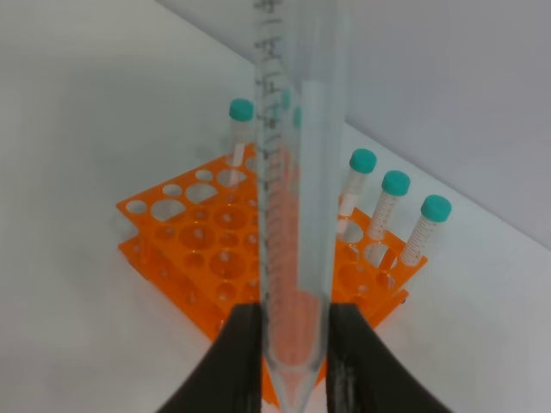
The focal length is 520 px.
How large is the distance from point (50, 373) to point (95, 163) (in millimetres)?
233

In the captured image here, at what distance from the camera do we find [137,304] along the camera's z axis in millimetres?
426

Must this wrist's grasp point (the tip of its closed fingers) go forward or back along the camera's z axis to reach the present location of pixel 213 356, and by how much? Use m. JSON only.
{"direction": "back", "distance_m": 0.028}

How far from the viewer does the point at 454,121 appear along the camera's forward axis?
1.939 ft

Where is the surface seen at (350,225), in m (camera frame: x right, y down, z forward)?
(0.066, 0.017, 0.473)

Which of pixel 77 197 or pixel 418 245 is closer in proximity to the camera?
pixel 418 245

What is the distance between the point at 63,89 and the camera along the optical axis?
2.022 ft

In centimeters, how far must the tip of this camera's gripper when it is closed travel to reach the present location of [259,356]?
2.3

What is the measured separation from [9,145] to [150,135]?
0.140 m

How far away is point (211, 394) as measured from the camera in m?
0.081

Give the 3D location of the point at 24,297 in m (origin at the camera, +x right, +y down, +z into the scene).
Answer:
(-0.196, 0.070, 0.410)

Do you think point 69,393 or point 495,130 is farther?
point 495,130

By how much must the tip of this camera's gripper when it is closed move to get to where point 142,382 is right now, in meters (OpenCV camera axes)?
(-0.100, 0.096, 0.260)

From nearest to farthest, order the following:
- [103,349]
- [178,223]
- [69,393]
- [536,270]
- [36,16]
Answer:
1. [69,393]
2. [103,349]
3. [178,223]
4. [536,270]
5. [36,16]

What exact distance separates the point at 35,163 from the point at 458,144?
45.1 cm

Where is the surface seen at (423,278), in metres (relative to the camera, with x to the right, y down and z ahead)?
(0.141, 0.069, 0.509)

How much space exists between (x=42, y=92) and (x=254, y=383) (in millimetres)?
599

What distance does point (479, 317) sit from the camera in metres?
0.486

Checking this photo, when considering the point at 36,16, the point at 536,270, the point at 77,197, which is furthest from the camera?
the point at 36,16

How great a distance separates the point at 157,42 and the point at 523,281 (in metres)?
0.556

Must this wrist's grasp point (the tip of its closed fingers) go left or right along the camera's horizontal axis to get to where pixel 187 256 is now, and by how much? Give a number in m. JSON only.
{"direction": "left", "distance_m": 0.072}

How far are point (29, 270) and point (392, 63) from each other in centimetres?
44.0

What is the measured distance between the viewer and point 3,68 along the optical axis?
0.622m

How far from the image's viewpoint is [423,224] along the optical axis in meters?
0.412

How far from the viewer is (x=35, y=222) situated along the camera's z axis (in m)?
0.466

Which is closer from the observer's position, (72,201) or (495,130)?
(72,201)

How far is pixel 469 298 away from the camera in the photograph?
50.1 cm
